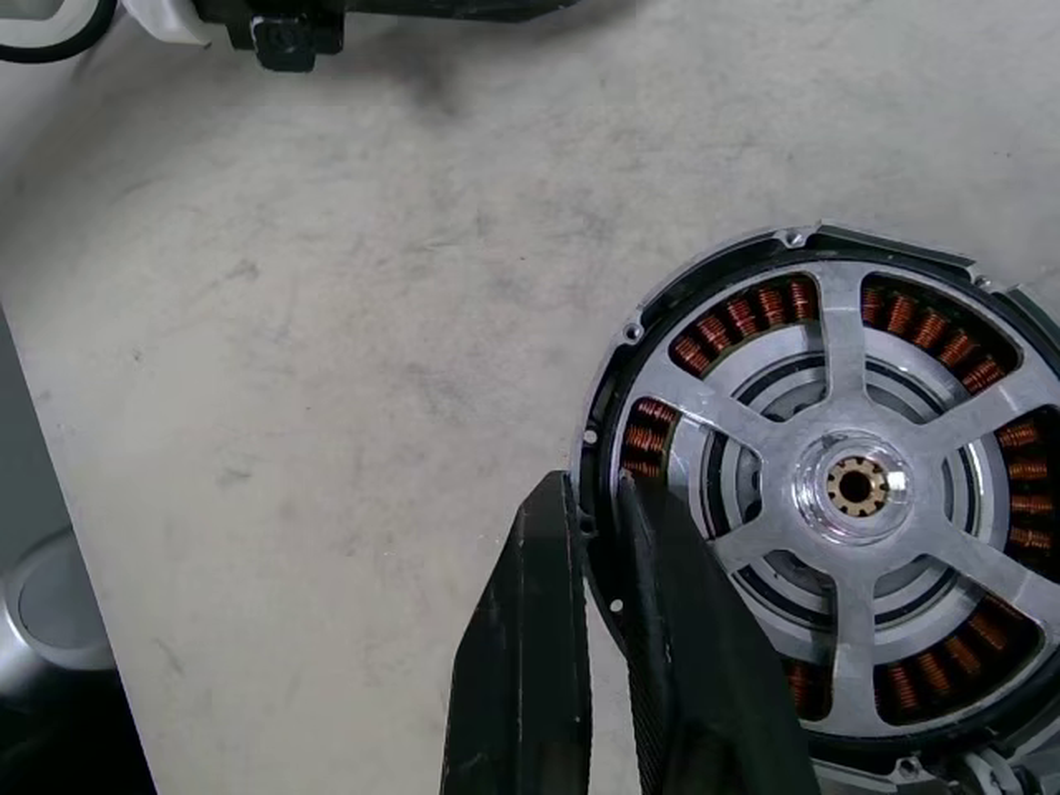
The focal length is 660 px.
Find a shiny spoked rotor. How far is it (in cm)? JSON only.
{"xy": [845, 404], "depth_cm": 9.3}
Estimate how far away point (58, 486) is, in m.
0.208
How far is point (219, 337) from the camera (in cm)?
20.5
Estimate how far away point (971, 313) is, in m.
0.095
